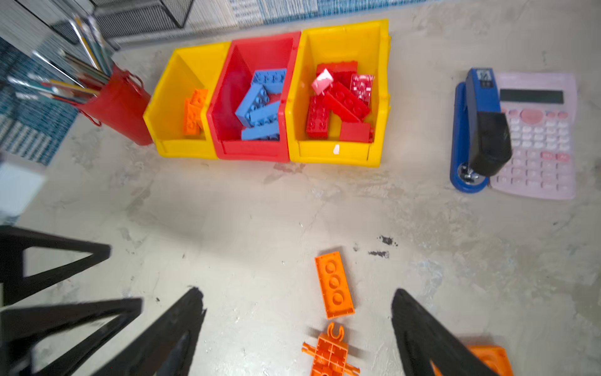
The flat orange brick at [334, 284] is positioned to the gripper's right.
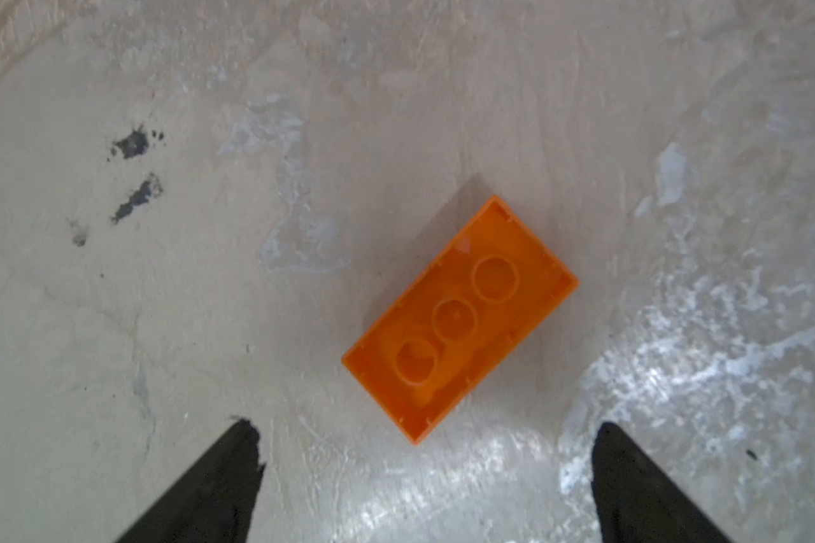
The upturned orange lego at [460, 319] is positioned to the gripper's right.
